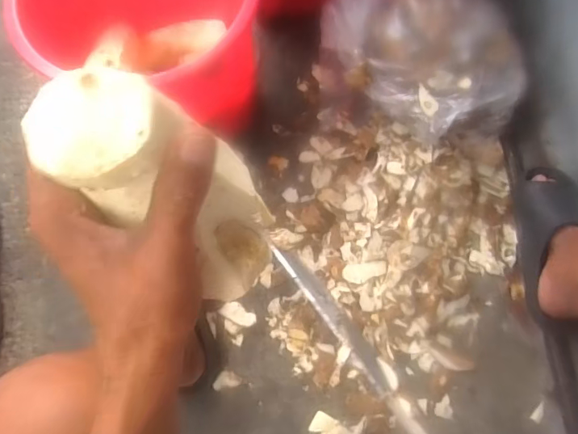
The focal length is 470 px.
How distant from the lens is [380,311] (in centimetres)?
71.9

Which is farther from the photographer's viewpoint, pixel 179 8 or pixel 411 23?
pixel 179 8

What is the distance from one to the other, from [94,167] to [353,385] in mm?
615

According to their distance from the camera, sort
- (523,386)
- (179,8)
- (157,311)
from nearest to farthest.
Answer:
(157,311) → (523,386) → (179,8)

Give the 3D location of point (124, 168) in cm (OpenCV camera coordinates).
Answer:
(-6.3, -1.9, 18.8)

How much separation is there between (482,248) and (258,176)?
1.278ft

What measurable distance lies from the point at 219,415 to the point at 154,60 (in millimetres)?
582

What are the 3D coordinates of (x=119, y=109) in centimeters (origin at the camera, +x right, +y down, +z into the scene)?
(-6.4, -4.1, 18.6)

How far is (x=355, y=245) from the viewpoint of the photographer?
752 mm

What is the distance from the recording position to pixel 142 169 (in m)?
0.193

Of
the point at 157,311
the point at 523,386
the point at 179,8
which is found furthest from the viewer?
the point at 179,8

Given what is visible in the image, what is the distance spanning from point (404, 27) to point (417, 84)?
8.7cm

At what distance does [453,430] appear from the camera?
676mm

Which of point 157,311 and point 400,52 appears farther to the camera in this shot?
point 400,52

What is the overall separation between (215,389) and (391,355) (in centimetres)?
26.6

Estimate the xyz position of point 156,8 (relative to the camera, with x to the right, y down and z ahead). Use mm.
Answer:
(-214, -338, 775)

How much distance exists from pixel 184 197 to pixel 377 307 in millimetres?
574

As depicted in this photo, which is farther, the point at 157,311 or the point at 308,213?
the point at 308,213

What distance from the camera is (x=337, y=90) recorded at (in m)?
0.819

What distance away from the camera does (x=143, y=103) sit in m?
0.187

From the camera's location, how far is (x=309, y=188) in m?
0.804

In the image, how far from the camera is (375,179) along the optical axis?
78.2 cm

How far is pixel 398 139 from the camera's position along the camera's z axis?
0.803m
